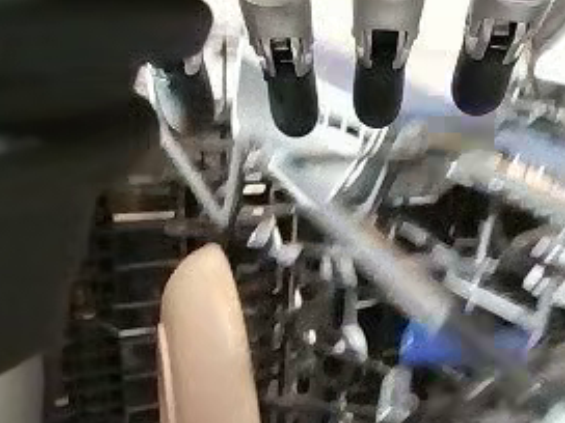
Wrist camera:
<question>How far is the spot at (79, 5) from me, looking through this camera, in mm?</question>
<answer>50</answer>
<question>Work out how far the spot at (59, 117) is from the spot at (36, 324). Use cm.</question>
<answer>2.3</answer>
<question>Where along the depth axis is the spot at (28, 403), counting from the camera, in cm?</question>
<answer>7.2</answer>
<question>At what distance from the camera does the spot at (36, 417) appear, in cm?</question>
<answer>7.5</answer>
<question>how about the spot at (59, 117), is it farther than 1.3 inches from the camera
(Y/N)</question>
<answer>Y</answer>
